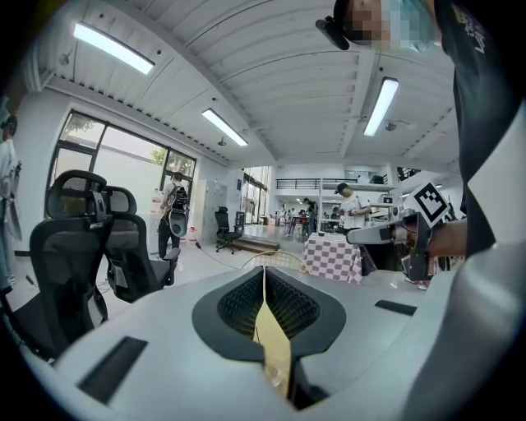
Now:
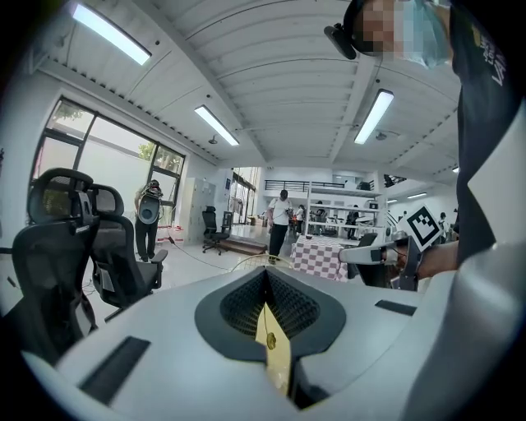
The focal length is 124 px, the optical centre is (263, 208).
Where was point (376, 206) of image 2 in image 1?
[390, 201]
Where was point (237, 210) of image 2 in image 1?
[250, 210]
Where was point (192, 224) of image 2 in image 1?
[205, 225]
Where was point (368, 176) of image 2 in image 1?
[381, 170]
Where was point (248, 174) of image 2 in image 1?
[259, 174]
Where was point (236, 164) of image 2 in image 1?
[246, 164]
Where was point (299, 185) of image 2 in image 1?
[311, 182]
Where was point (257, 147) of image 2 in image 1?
[266, 146]
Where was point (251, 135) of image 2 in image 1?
[259, 134]
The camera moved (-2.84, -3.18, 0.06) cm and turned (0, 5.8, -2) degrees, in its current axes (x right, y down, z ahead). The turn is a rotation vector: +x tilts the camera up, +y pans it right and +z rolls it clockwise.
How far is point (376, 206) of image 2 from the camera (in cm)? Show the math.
In image 1: (390, 201)
Lens distortion: too large to triangulate
Depth by eye ≈ 257.5 cm
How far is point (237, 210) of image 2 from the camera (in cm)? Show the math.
In image 1: (250, 210)
Lens distortion: small
With the camera's turn undone = (250, 210) rotated by (0, -5.8, 2) degrees = (237, 209)
Shift in y = 209 - 210 = -1 px, too small to triangulate
Depth by eye ≈ 527.1 cm
